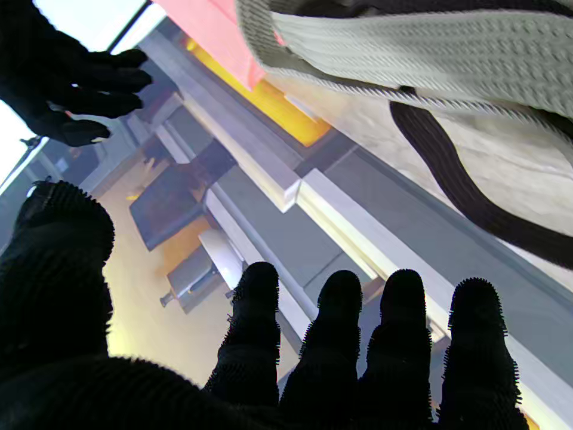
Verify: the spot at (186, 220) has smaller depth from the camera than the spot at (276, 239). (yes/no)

No

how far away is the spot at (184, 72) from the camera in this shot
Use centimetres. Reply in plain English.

95.5 centimeters, roughly.

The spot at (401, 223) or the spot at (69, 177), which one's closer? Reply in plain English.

Going with the spot at (401, 223).

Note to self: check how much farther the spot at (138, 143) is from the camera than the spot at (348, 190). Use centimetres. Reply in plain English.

My estimate is 33.8 centimeters.

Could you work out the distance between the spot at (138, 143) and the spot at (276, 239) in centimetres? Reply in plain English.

Around 54.1 centimeters.

